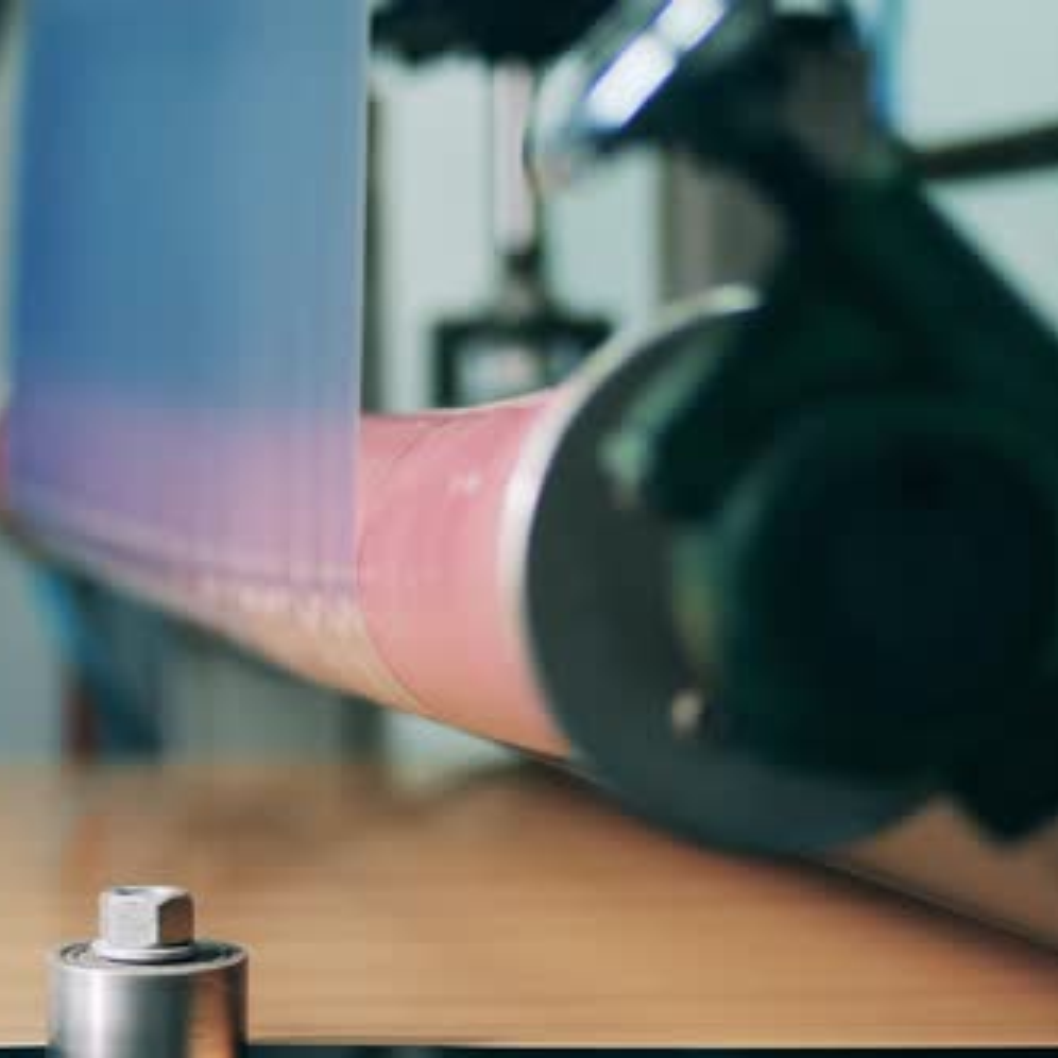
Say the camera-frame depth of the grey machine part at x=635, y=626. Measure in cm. 135
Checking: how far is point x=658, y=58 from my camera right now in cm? 126
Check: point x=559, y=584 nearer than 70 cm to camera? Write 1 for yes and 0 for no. 0
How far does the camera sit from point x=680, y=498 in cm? 126
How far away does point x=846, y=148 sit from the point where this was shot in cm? 128
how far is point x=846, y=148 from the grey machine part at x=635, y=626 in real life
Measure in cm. 19
